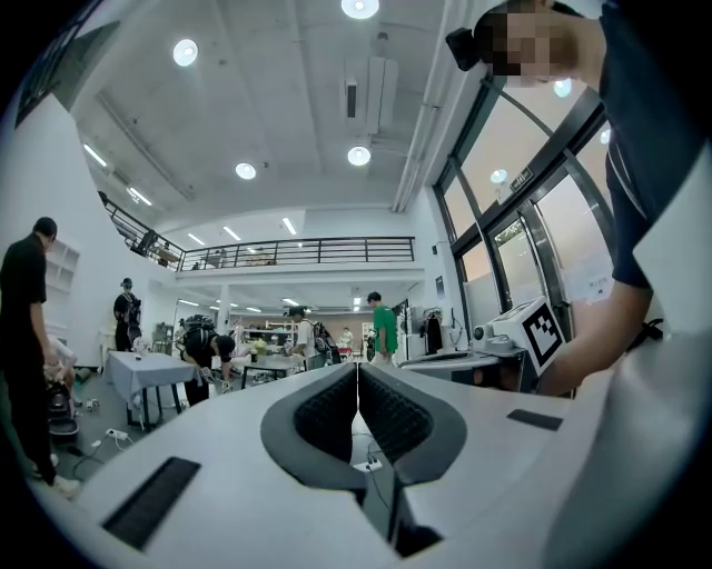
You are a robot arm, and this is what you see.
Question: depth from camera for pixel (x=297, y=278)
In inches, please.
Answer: 182 inches

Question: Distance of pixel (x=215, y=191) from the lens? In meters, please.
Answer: 4.87 meters

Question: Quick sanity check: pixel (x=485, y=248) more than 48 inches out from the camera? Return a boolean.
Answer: true

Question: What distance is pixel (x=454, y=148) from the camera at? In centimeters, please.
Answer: 300 centimeters

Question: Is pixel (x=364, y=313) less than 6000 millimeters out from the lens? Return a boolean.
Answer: false

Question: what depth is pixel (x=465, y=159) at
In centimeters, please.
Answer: 289 centimeters

